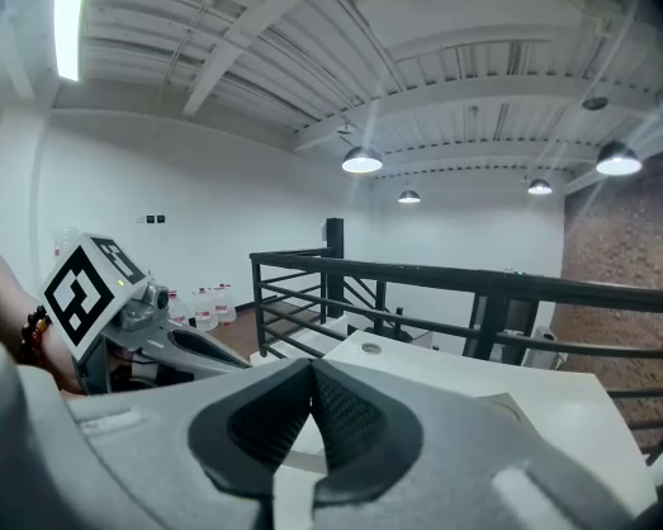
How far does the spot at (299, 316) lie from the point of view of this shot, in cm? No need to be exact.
212 cm.
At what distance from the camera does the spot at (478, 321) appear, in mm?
4987 mm.
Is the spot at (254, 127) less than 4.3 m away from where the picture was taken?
Yes.
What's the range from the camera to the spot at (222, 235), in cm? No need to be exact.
229 cm.
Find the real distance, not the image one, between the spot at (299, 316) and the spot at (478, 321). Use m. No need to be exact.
5.70 m.
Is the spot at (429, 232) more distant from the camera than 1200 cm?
No.
